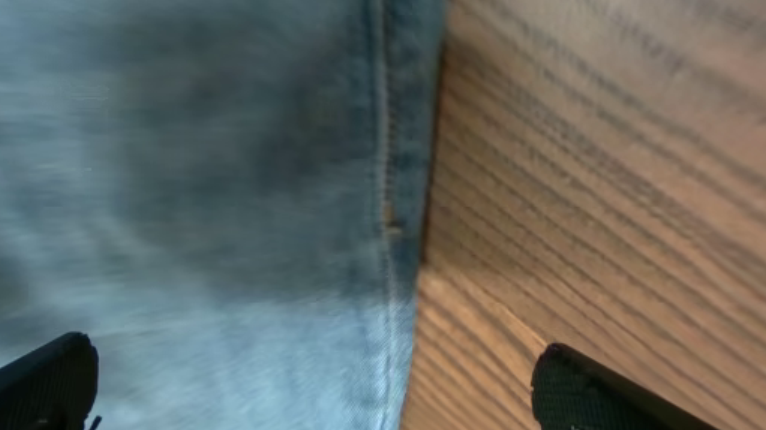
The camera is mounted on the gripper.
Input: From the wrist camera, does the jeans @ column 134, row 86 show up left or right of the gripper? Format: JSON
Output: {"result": "left"}
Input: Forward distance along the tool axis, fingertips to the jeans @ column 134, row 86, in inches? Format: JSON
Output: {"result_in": 2.3}
